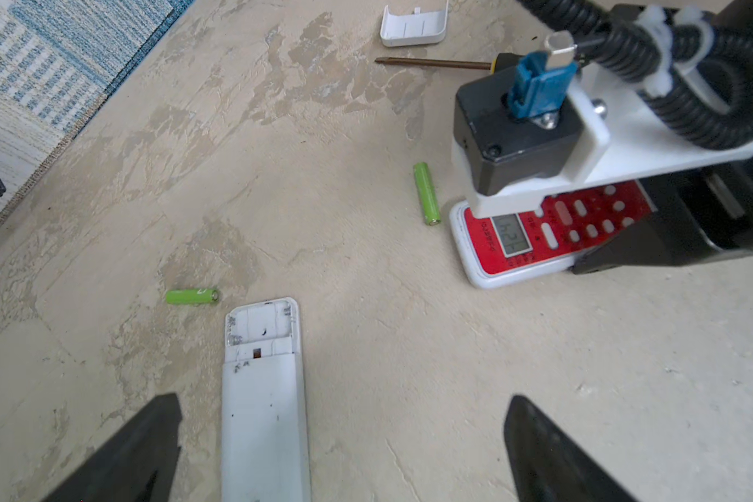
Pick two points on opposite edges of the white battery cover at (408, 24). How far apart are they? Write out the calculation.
Actual span ≈ 5.7 cm
Opposite edges: (380, 27), (447, 22)
Span in pixels = √((447 − 380)² + (27 − 22)²) = 67 px
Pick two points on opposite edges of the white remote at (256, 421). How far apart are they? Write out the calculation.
Actual span ≈ 5.4 cm
Opposite edges: (221, 421), (306, 421)
Span in pixels = 306 − 221 = 85 px
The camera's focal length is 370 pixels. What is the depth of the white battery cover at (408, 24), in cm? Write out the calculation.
Depth = focal length × actual span ÷ span in pixels = 370 × 5.7 ÷ 67 = 31.5 cm
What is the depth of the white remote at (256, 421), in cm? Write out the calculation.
Depth = focal length × actual span ÷ span in pixels = 370 × 5.4 ÷ 85 = 23.5 cm
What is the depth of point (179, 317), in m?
0.29
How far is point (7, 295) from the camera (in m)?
0.36
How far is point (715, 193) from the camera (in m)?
0.14
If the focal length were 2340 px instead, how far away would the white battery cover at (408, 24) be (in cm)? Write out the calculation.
Depth = focal length × actual span ÷ span in pixels = 2340 × 5.7 ÷ 67 = 199.1 cm
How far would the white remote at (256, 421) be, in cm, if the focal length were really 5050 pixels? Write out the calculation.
Depth = focal length × actual span ÷ span in pixels = 5050 × 5.4 ÷ 85 = 320.8 cm
